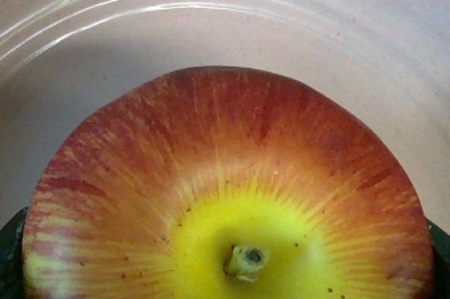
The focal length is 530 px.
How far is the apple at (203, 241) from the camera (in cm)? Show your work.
Actual size ≈ 6.2 cm
Endpoints: (24, 241), (430, 241)
Size in the image = 430 − 24 = 406 px
Distance = focal length × actual size / size in the image = 530 × 6.2 / 406 = 8.1 cm
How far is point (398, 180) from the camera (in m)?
0.08
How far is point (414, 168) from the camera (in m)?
0.15
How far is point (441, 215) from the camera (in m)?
0.14
